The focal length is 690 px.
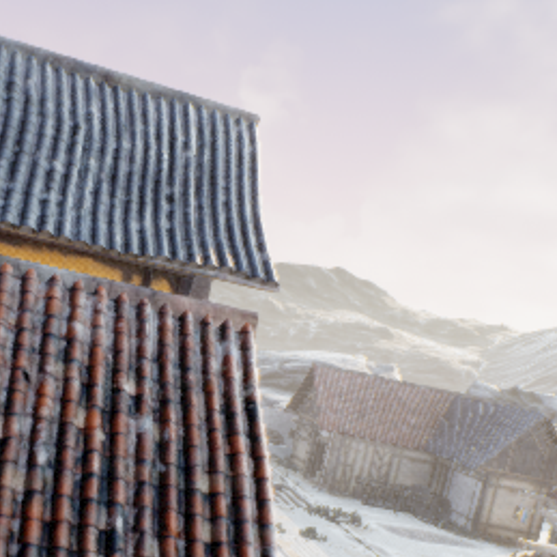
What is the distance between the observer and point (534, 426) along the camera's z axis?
107ft

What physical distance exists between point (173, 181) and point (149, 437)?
20.1ft

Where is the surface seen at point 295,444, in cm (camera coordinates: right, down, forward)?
(81, 949, 3939)

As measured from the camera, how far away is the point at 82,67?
1140 cm

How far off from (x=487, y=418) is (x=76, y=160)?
1139 inches

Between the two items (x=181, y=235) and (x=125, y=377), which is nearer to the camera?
(x=125, y=377)

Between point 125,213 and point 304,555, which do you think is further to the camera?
point 304,555

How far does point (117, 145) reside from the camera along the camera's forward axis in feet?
35.2

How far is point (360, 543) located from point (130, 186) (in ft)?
63.2

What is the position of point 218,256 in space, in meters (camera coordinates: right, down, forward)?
(-0.92, -0.28, 10.09)

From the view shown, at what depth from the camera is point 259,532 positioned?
5418 mm

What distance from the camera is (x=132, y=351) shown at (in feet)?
19.5

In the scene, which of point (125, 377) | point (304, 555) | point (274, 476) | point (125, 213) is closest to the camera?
point (125, 377)

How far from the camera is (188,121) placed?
1185 centimetres

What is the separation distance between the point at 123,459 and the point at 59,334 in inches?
48.9

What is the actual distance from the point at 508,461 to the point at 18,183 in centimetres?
2830

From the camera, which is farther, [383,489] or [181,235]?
[383,489]

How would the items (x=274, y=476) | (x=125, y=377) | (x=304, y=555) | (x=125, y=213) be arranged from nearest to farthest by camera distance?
(x=125, y=377)
(x=125, y=213)
(x=304, y=555)
(x=274, y=476)

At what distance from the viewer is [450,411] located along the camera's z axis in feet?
124

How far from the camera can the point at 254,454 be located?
5.86 metres

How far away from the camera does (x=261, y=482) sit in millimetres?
5687

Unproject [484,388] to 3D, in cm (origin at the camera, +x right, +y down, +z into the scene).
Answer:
(1472, 853, 5534)

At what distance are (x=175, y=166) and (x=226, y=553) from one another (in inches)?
283
